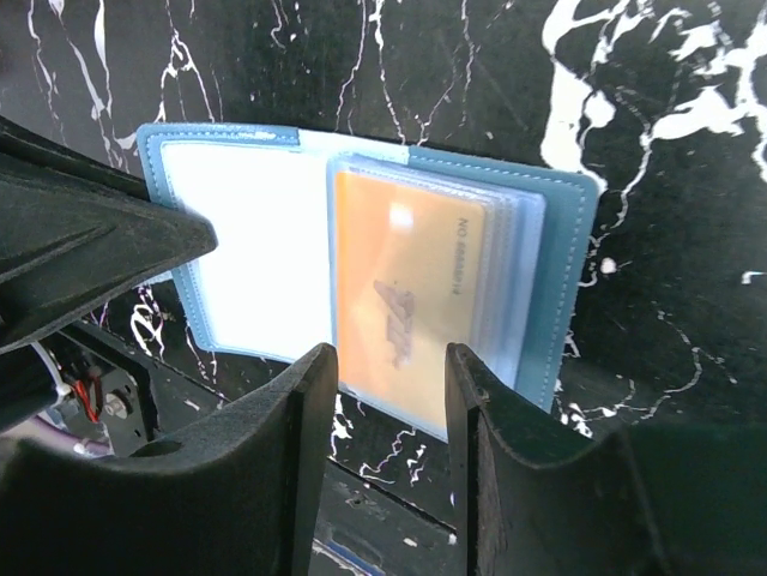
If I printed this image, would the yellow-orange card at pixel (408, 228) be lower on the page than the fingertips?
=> No.
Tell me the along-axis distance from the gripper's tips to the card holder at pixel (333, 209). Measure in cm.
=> The card holder at pixel (333, 209): 4.9 centimetres.
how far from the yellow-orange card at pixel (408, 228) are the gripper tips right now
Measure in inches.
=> 1.5 inches from the fingertips.
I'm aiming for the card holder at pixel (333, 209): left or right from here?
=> It's left for the card holder at pixel (333, 209).
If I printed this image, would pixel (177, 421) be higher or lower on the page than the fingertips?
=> In the image, pixel (177, 421) appears lower than the fingertips.
